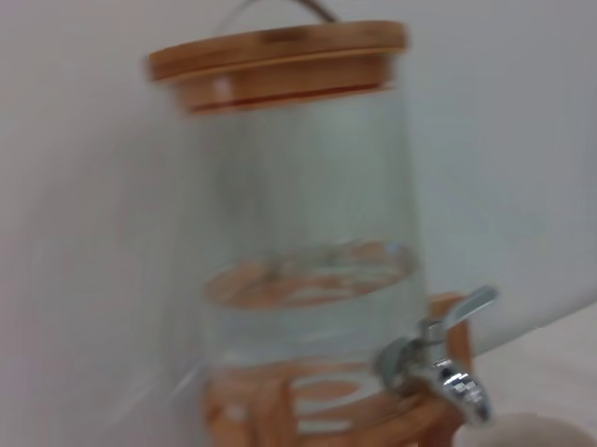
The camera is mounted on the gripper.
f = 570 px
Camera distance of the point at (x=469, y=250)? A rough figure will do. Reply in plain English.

It's about 58 cm away.

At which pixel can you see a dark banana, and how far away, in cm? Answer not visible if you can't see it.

not visible

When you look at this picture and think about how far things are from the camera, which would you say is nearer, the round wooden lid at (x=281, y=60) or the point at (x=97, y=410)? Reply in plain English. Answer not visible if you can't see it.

The round wooden lid at (x=281, y=60), by the look of it.

